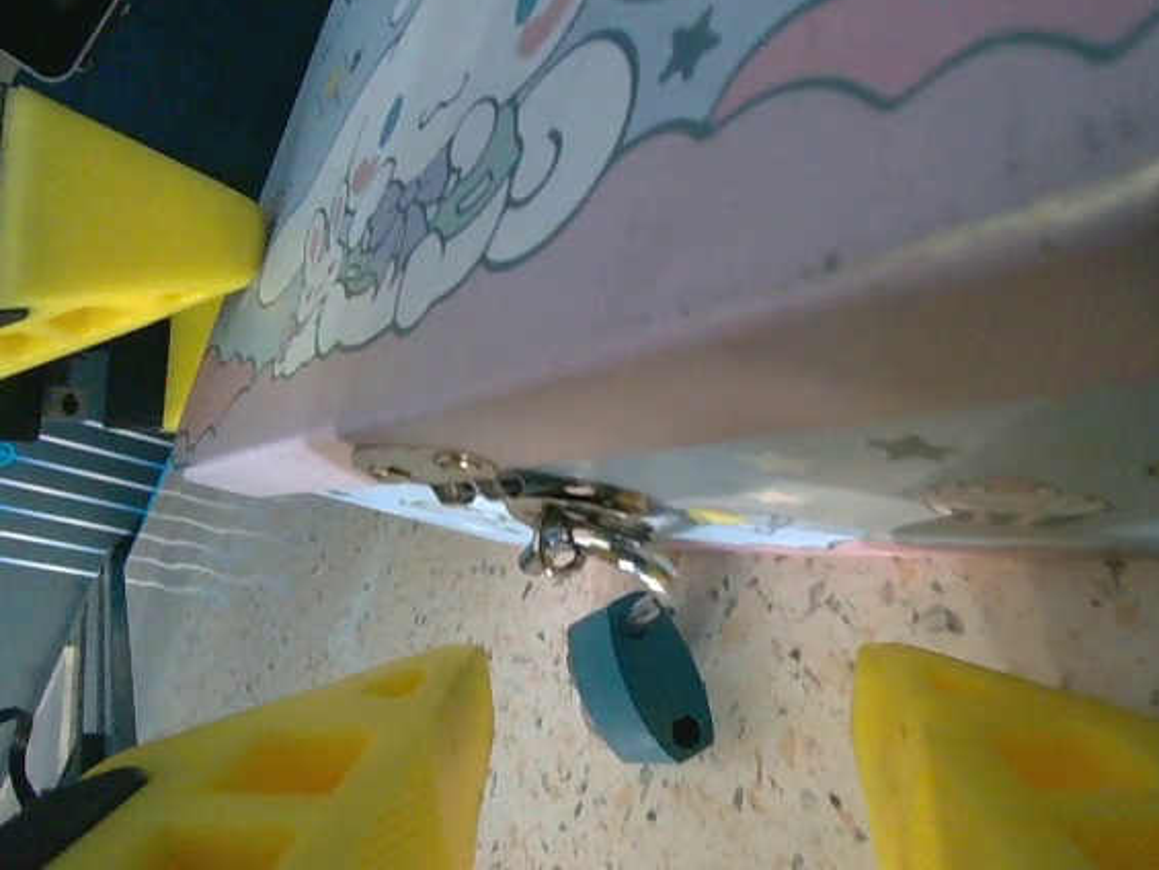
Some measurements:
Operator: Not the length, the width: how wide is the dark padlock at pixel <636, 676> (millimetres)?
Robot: 18 mm
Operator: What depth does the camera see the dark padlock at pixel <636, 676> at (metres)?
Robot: 0.120 m
